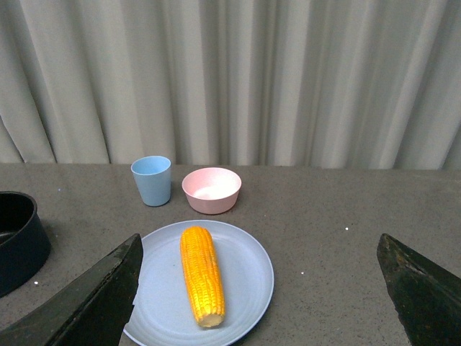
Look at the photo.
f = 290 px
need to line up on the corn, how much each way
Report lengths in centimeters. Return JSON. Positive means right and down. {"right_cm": -4.9, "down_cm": 23.0}
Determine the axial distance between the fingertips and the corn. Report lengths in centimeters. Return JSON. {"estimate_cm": 19.5}
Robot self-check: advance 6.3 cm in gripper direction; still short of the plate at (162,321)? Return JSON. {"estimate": true}
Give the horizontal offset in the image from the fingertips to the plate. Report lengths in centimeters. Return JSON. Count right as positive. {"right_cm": -9.6}
